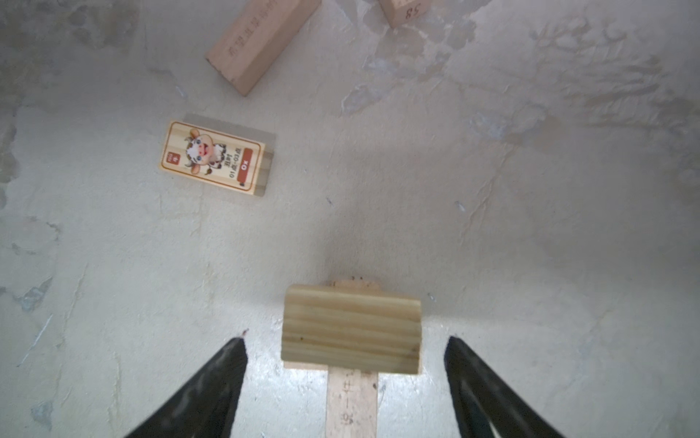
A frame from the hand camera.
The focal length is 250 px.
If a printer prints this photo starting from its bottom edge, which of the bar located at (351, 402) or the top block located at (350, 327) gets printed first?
The bar
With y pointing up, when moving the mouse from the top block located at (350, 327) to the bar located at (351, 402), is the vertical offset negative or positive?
Negative
